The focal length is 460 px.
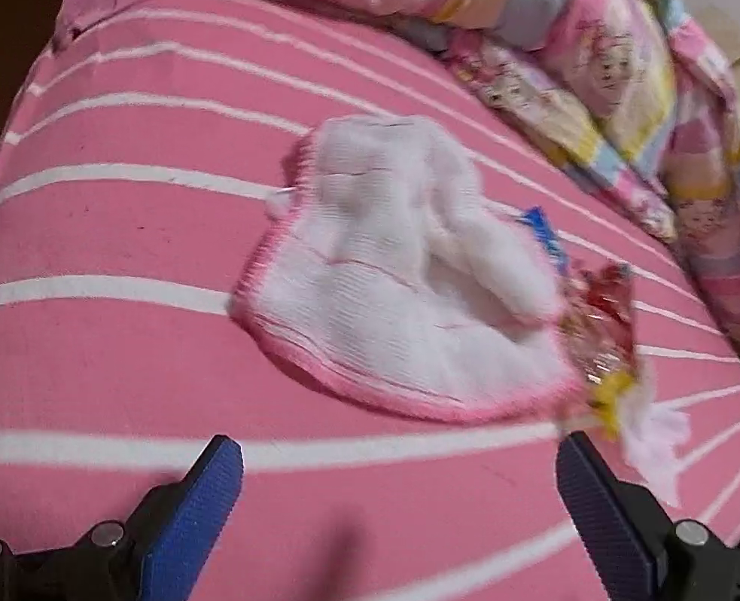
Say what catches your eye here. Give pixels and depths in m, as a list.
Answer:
- cloth (403,294): 0.203 m
- red wrapper (613,313): 0.311 m

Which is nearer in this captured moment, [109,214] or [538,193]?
[109,214]

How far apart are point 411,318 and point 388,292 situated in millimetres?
15

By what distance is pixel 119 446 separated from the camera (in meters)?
0.138

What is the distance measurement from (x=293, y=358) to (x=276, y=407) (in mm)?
23

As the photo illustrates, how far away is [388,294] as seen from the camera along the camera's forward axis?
19.7cm

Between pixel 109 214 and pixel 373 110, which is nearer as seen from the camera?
pixel 109 214

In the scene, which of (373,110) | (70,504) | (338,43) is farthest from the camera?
(338,43)

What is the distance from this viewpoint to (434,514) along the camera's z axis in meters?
0.192

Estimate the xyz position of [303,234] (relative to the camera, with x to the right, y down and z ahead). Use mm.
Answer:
(-30, -30, 207)

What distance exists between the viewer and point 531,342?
263 mm

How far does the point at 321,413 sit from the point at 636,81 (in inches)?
23.53

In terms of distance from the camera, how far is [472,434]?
0.232 metres

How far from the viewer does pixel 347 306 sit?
0.636 feet

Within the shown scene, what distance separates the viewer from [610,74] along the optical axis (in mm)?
496

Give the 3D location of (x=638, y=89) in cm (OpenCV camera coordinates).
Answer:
(36.2, -29.4, 51.1)

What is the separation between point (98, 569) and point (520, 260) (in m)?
0.241

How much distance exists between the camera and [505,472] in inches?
9.11
